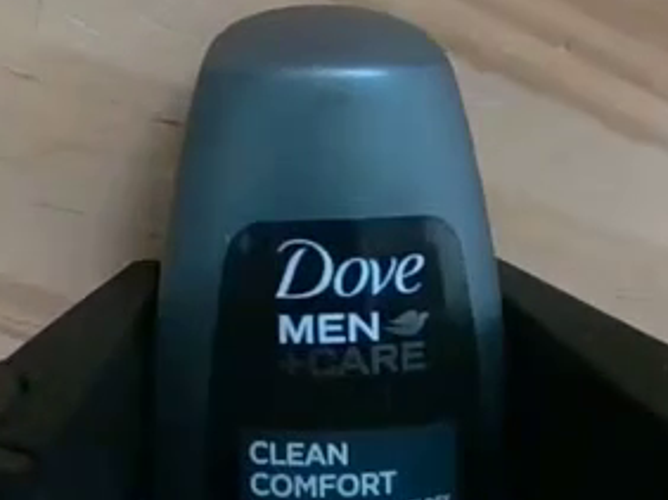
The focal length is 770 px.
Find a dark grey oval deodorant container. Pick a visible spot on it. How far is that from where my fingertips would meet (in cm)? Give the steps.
Where the fingertips would meet: pixel (327, 286), depth ≈ 10.9 cm
Dark grey oval deodorant container: pixel (328, 370), depth ≈ 7.7 cm
Forward = object depth - fingertip depth = 7.7 - 10.9 = -3.2 cm
Right of the fingertips ≈ -0.3 cm
Down from the fingertips ≈ 0.3 cm
Total distance = √(forward² + right² + down²) = √((-3.2)² + (-0.3)² + 0.3²) = 3.2 cm
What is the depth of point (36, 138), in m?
0.104
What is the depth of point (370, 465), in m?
0.075
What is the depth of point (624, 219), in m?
0.111
